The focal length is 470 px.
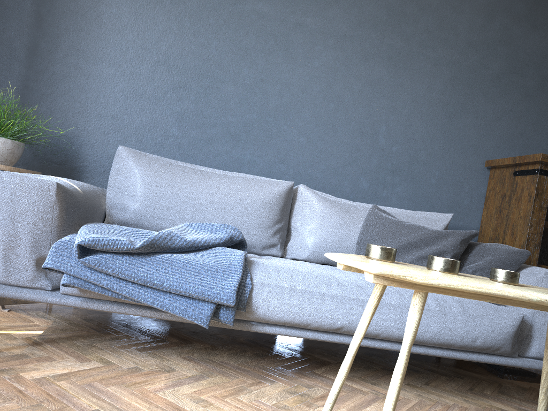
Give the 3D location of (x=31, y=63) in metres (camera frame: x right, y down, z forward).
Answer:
(-1.21, -0.74, 2.36)

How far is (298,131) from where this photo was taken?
104 inches

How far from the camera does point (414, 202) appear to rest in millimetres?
2780

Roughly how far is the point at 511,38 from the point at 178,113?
6.72ft

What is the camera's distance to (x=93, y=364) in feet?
5.27

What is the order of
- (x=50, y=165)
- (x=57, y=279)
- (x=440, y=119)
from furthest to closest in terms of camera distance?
1. (x=440, y=119)
2. (x=50, y=165)
3. (x=57, y=279)

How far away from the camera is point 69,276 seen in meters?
1.48

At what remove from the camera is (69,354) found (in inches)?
65.1

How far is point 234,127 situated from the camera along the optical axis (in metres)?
2.57

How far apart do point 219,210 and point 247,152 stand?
0.54 metres

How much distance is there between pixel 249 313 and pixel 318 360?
67 centimetres

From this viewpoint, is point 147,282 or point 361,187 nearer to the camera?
point 147,282

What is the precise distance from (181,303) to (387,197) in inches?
62.8

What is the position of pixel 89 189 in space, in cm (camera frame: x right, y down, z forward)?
(-80, -10, 205)

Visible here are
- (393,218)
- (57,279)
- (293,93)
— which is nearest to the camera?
(57,279)

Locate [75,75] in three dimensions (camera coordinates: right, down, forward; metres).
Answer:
(-1.01, -0.70, 2.41)

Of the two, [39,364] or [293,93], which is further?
[293,93]

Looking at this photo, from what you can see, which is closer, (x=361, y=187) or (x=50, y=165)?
(x=50, y=165)

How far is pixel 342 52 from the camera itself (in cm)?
267

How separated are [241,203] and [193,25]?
1038 mm

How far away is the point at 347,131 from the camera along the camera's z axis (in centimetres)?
269

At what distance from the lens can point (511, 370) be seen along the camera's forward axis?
245 centimetres

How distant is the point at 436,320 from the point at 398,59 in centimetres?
161
